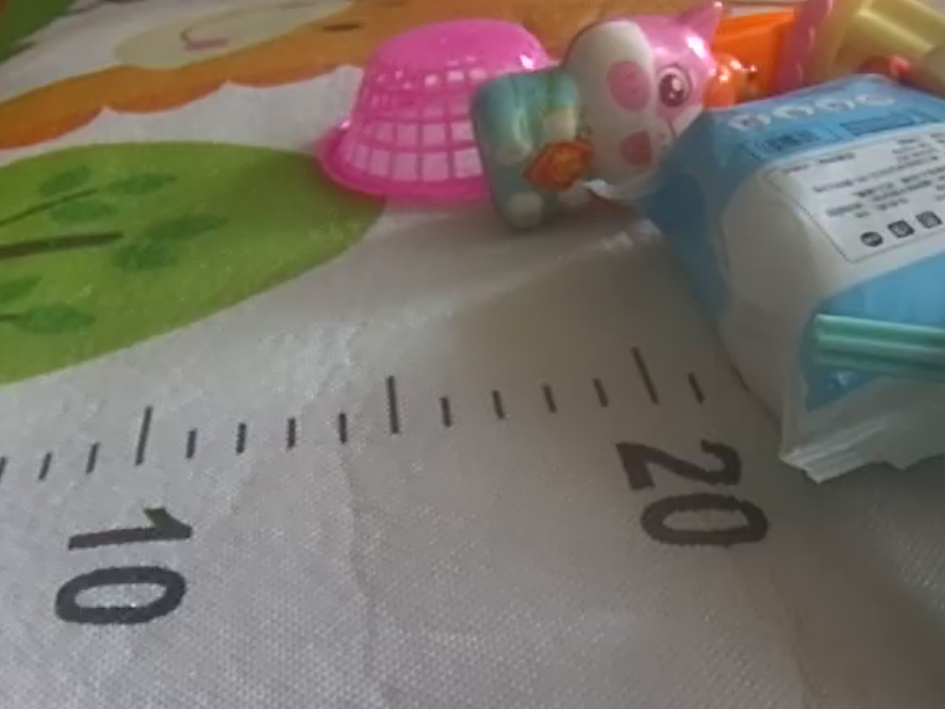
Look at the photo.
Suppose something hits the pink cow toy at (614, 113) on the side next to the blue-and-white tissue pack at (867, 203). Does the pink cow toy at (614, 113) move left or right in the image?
Left
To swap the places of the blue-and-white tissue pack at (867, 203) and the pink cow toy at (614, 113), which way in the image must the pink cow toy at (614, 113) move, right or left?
Right
